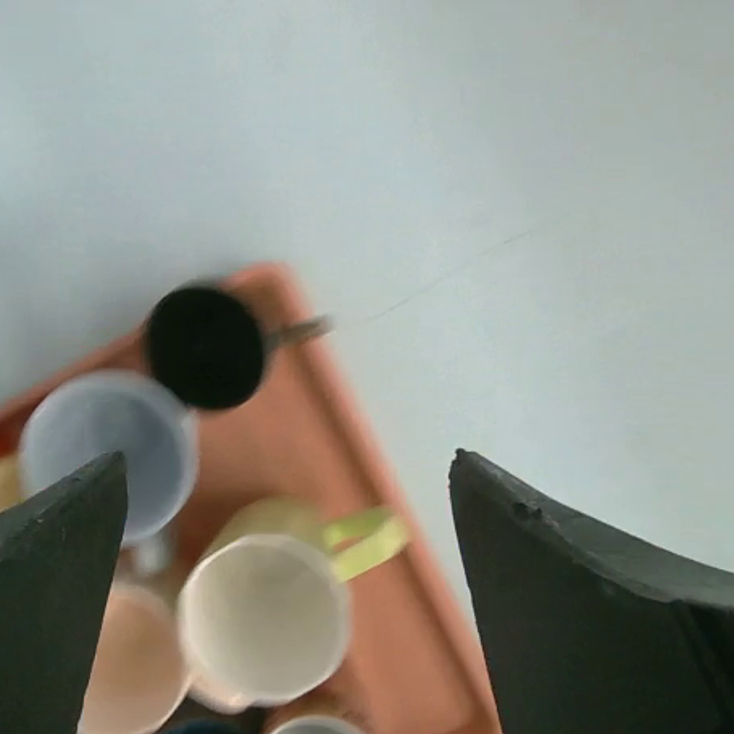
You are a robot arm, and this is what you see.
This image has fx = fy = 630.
If the gripper closed right now aiming at the black cup at x=210, y=347, on which side of the black cup at x=210, y=347, from the camera's view, would the gripper close, left or right? right
In the camera's view, which direction should the gripper travel to reach the white mug at x=102, y=412, left or right? left
Does moving the white mug at x=102, y=412 to the image centre require increasing its x-coordinate? yes
